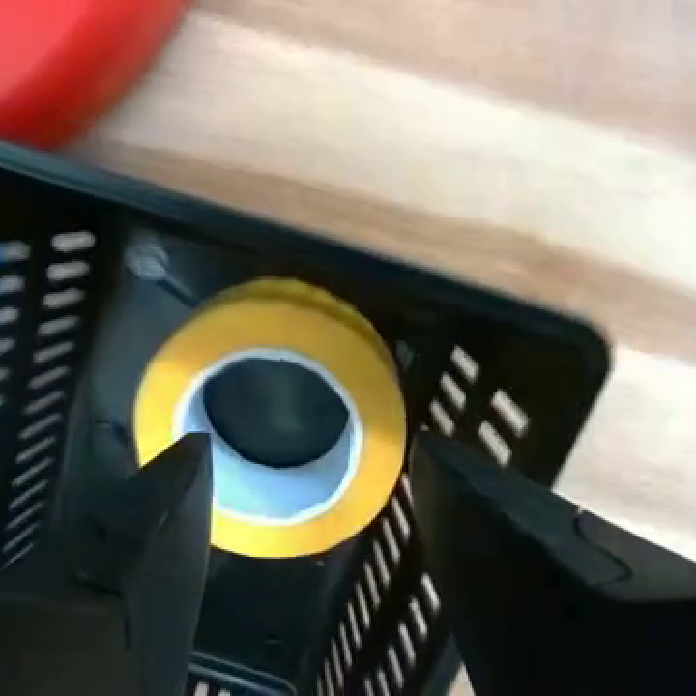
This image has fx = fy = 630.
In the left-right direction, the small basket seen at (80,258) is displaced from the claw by 0.05 m to the left.
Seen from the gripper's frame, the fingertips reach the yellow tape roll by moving 0.01 m to the left, 0.02 m up and 0.02 m forward.
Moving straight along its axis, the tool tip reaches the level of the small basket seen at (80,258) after 0.04 m.
